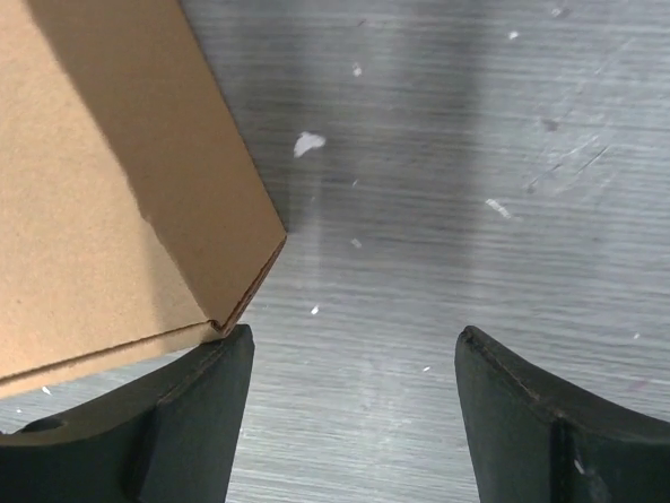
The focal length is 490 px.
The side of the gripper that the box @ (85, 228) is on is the left.
